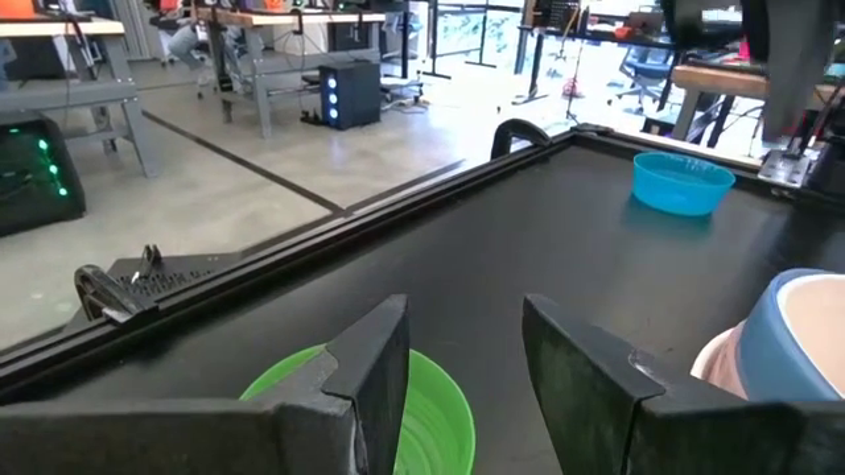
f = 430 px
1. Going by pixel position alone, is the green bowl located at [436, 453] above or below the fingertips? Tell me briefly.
In the frame, the green bowl located at [436, 453] is below the fingertips.
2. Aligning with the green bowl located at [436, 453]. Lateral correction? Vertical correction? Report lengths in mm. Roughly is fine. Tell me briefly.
Approximately 5 mm left and 130 mm down.
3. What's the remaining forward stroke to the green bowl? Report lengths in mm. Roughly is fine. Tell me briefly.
Still 80 mm.
